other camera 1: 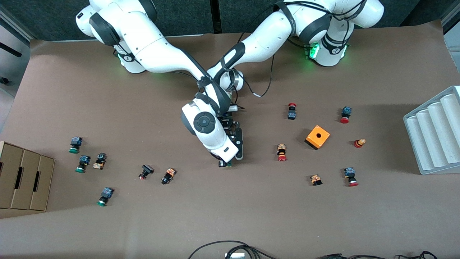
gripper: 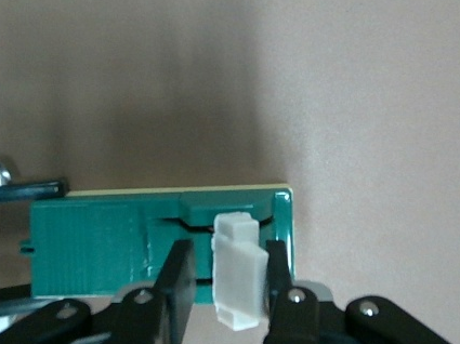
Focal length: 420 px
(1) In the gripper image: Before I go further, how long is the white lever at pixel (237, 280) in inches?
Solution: 1.6
